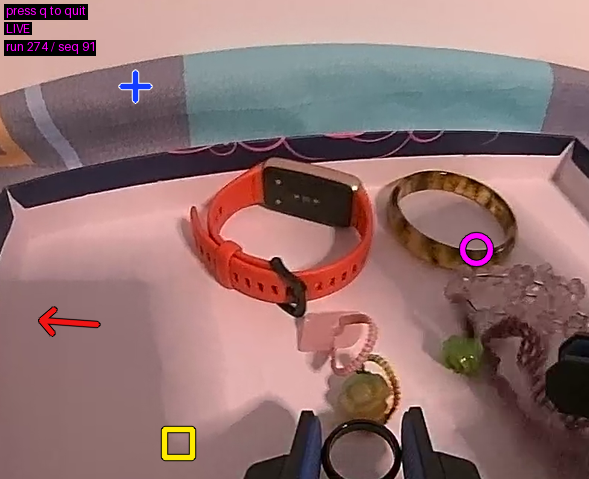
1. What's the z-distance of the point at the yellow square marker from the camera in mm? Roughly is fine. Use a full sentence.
The point at the yellow square marker lies at roughly 128 millimetres from the camera.
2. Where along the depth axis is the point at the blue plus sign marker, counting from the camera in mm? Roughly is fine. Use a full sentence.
The range from the camera to the point at the blue plus sign marker is 236 millimetres.
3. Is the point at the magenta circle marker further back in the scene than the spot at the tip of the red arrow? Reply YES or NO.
YES
